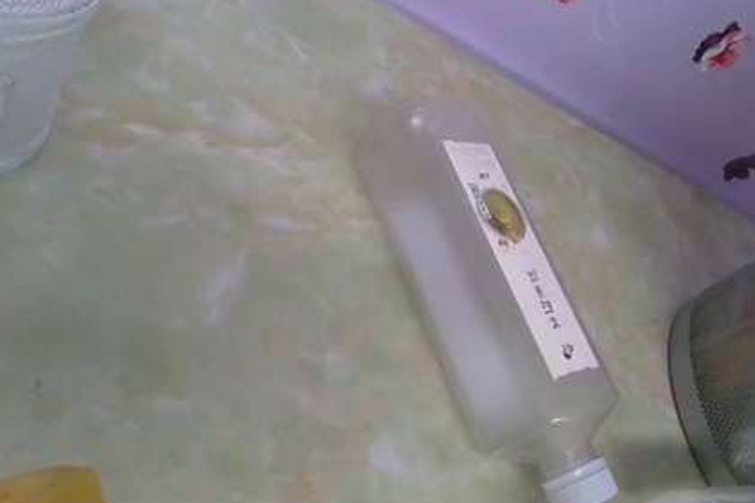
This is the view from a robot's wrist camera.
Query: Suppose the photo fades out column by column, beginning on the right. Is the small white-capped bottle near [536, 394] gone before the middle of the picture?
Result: Yes.
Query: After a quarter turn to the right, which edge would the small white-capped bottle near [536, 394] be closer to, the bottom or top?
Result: Bottom.
